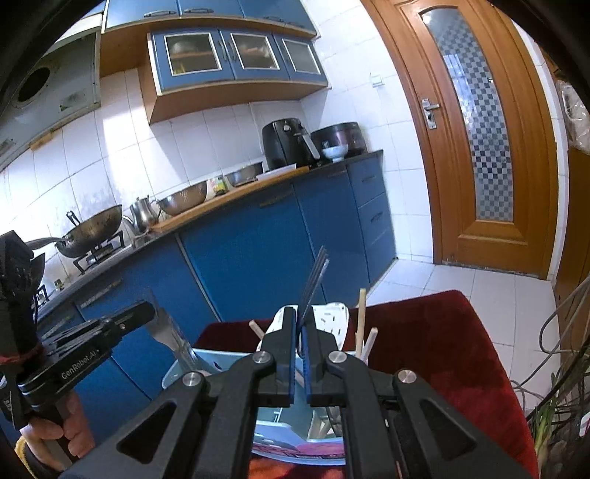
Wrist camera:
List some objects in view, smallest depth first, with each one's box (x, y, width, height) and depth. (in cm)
stainless steel bowl: [157, 181, 50, 35]; 70.7 cm
metal kettle: [123, 196, 36, 39]; 82.3 cm
stainless steel bowl: [225, 162, 38, 26]; 102.3 cm
black air fryer: [262, 118, 58, 52]; 103.7 cm
white bowl: [322, 144, 26, 17]; 107.1 cm
black rice cooker: [310, 122, 57, 36]; 115.0 cm

